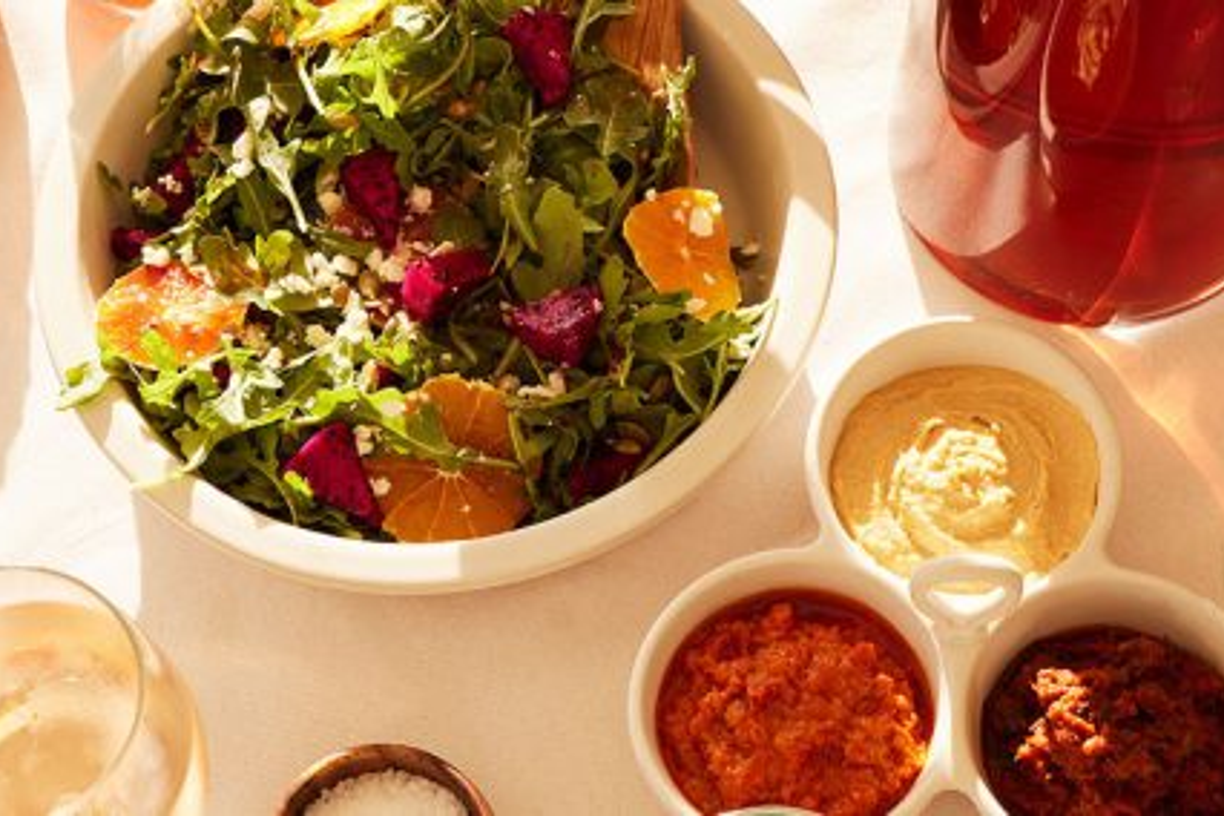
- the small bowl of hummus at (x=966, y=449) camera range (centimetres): 87
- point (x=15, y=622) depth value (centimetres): 80
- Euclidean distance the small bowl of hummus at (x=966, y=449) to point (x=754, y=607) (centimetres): 8
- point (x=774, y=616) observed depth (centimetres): 84
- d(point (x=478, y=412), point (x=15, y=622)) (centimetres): 14
